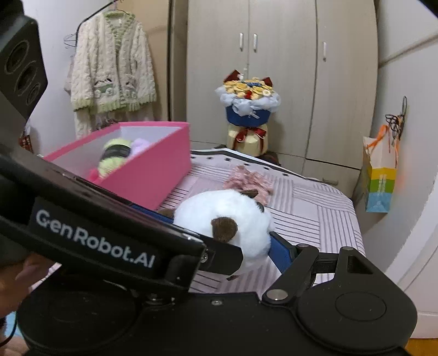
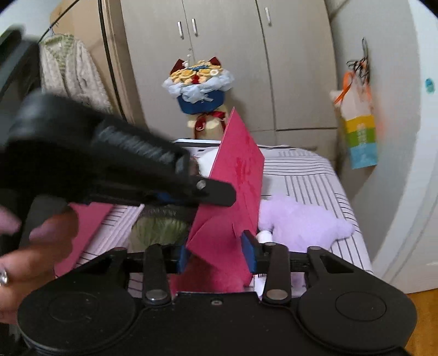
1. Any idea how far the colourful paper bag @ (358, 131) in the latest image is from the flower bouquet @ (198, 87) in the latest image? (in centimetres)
It's about 56.9 cm.
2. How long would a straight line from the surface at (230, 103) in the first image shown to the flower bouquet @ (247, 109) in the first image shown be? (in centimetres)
About 7.5 cm apart.
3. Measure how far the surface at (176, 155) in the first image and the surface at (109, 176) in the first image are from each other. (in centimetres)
Approximately 18.1 cm.
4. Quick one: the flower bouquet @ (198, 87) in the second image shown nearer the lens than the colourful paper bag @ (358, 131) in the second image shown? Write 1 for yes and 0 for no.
0
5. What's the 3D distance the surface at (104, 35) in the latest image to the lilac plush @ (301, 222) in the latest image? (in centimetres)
Estimated: 102.5 cm.
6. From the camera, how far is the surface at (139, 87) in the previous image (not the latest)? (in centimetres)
Maybe 109.1 cm.
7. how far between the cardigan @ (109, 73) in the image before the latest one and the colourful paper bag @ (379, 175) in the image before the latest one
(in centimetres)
Somewhere around 132.6 cm.
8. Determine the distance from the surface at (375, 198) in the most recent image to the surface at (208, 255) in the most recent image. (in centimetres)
It comes to 70.1 cm.
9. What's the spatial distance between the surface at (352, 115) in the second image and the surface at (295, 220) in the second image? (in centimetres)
51.4 cm
